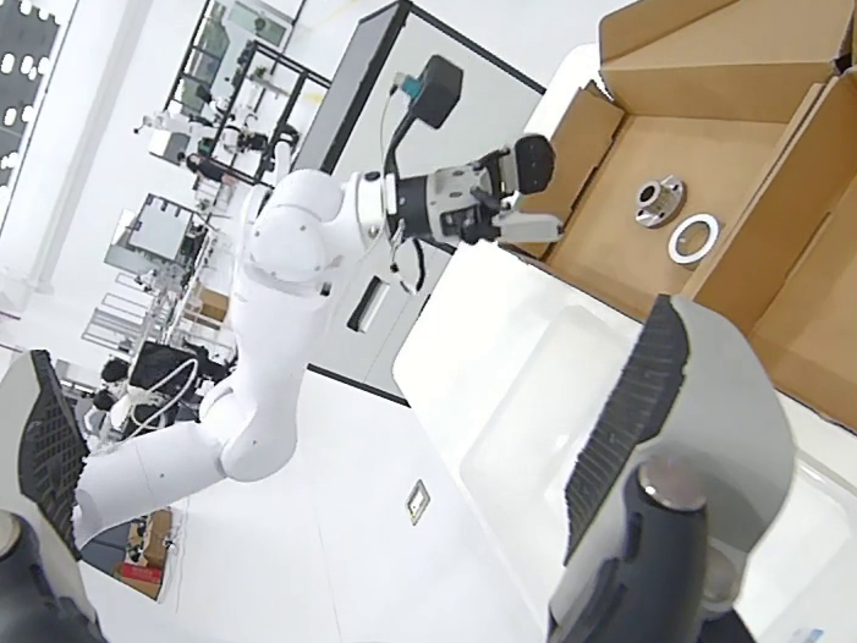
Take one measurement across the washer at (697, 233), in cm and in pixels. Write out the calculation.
Physical size ≈ 5.3 cm
Endpoints: (672, 260), (714, 217)
Apparent size = √((714 - 672)² + (260 - 217)²) = 60 px
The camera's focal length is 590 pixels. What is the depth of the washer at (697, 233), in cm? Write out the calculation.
Depth = focal length × physical size / apparent size = 590 × 5.3 / 60 = 52.1 cm
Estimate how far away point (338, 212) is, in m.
0.542
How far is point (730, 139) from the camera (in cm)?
53.9
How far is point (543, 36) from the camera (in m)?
2.666
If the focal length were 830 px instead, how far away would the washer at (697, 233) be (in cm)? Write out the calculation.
Depth = focal length × physical size / apparent size = 830 × 5.3 / 60 = 73.3 cm
